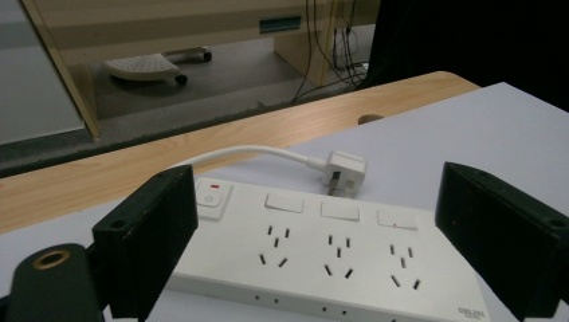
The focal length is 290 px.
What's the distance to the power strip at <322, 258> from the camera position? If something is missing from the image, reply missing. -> 199 mm
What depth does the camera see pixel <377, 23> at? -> 1326 mm
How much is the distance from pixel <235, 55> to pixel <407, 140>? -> 1890 mm
